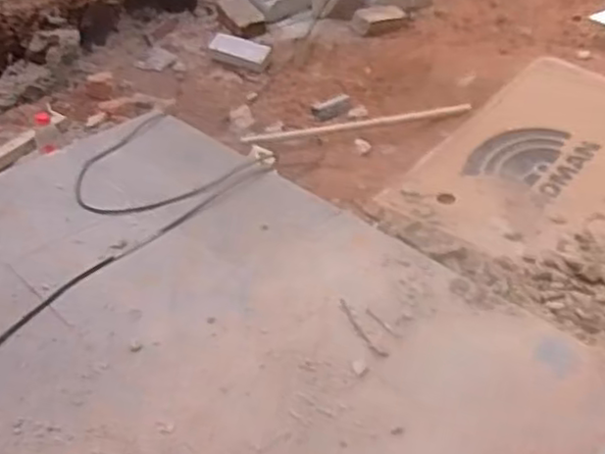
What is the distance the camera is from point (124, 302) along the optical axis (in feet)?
3.640

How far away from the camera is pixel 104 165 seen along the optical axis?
4.853 ft

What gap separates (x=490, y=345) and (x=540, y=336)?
0.254 ft

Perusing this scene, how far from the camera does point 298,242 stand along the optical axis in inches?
51.53

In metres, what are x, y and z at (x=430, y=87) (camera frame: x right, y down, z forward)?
(0.349, -0.397, 2.119)

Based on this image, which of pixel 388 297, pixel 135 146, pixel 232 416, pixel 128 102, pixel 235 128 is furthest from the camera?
pixel 128 102

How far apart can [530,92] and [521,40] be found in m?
0.500

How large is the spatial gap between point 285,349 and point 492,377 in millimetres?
305

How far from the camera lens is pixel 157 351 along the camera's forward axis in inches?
40.92

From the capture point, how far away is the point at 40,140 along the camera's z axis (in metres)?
1.585

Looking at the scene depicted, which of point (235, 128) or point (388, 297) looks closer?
point (388, 297)

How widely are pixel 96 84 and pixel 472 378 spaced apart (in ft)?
5.405

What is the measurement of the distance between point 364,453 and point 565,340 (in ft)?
1.262

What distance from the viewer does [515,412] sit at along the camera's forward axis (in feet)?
3.330

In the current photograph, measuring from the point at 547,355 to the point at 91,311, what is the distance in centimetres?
71.6

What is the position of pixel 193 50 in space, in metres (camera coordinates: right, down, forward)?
(-0.399, -0.625, 2.418)

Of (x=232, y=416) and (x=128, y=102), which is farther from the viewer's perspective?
(x=128, y=102)

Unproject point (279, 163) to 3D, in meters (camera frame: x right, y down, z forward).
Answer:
(-0.068, -0.159, 1.750)

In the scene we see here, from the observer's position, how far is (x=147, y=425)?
91.3 centimetres

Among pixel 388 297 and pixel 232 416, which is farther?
pixel 388 297

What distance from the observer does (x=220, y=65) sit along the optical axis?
227.6cm

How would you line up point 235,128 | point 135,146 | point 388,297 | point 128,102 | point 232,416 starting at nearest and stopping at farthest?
point 232,416
point 388,297
point 135,146
point 235,128
point 128,102

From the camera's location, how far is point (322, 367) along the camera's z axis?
1060 mm
